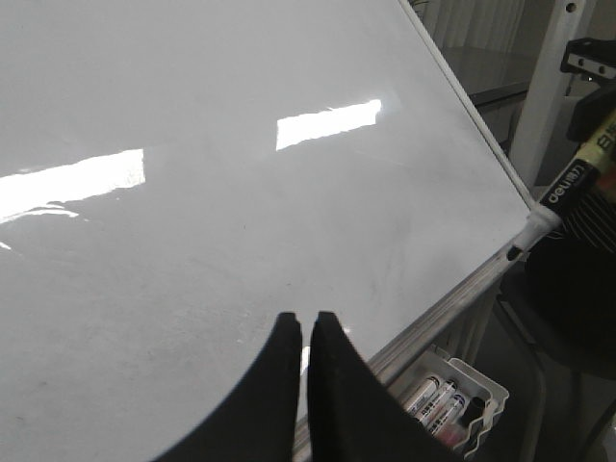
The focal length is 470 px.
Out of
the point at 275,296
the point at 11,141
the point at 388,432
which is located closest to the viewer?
the point at 388,432

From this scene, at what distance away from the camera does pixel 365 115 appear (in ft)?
1.456

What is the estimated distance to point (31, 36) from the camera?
0.266 meters

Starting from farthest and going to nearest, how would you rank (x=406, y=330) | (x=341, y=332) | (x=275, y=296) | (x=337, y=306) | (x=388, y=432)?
(x=406, y=330)
(x=337, y=306)
(x=275, y=296)
(x=341, y=332)
(x=388, y=432)

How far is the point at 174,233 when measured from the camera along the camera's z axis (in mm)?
275

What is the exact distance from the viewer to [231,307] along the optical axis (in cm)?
27.8

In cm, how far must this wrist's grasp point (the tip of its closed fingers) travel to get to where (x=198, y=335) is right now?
15.9

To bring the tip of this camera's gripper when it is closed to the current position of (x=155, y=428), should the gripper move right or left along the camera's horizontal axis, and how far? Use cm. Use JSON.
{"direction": "left", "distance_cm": 7.3}

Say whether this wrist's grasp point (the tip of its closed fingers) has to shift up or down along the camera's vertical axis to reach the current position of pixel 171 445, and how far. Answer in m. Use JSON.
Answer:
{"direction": "down", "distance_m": 0.079}

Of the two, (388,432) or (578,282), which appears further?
(578,282)

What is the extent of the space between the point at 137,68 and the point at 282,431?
28.6 centimetres

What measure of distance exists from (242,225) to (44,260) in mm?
115

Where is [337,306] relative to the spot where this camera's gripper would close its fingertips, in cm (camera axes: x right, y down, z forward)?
(2.0, 3.3, 21.2)

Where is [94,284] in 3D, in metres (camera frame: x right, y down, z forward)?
(-0.106, 0.036, 0.237)

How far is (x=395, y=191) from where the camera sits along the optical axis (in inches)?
16.72

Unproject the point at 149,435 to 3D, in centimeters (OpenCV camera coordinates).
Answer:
(-7.5, 10.6, 22.6)

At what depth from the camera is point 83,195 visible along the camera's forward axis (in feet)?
0.824

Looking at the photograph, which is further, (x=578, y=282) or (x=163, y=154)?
(x=578, y=282)

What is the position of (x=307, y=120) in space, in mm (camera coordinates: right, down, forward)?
(-1, -74, 389)

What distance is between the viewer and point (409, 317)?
1.197ft

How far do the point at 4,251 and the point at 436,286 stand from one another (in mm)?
310

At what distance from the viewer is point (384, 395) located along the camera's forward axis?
79mm

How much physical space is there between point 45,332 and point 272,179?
0.173 m

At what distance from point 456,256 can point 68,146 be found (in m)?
0.331

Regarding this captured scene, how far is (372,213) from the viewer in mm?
393

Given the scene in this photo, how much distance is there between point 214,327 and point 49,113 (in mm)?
146

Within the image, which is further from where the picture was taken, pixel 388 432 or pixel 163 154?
pixel 163 154
